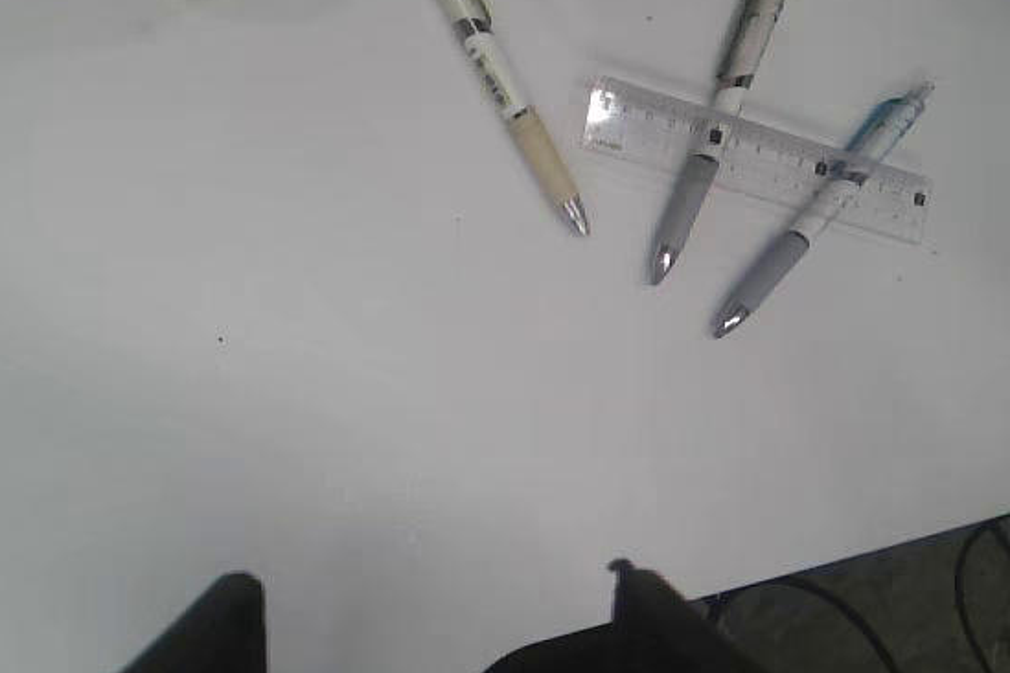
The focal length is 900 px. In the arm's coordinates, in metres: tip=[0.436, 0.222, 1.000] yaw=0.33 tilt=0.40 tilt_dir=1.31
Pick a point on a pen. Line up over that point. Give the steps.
Pen: pixel (538, 144)
Going straight down, the gripper lands at: (295, 456)
Error right in the picture: about 0.094 m
Error up in the picture: about 0.122 m
Picture right, in the arm's axes = (cos(yaw), sin(yaw)) = (cos(0.33), sin(0.33)) = (0.946, 0.324)
Picture up, in the arm's axes = (-sin(yaw), cos(yaw)) = (-0.324, 0.946)
Move = error right * picture right + error up * picture up = 0.094 * (0.946, 0.324) + 0.122 * (-0.324, 0.946) = (0.049, 0.146) m
New position = tip + move = (0.436, 0.222) + (0.049, 0.146) = (0.485, 0.368) m
Length of the move = sqrt(0.049^2 + 0.146^2) = 0.154 m
Lined up before moving (within 0.02 m)? 0.154 >= 0.02, so no
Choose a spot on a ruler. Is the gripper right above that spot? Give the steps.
Ruler: pixel (639, 125)
Going straight down, the gripper lands at: (295, 456)
Error right in the picture: about 0.140 m
Error up in the picture: about 0.134 m
Picture right, in the arm's axes = (cos(yaw), sin(yaw)) = (cos(0.33), sin(0.33)) = (0.946, 0.324)
Picture up, in the arm's axes = (-sin(yaw), cos(yaw)) = (-0.324, 0.946)
Move = error right * picture right + error up * picture up = 0.140 * (0.946, 0.324) + 0.134 * (-0.324, 0.946) = (0.089, 0.172) m
New position = tip + move = (0.436, 0.222) + (0.089, 0.172) = (0.525, 0.394) m
Length of the move = sqrt(0.089^2 + 0.172^2) = 0.194 m
Lined up (within 0.02 m)? 0.194 >= 0.02, so no
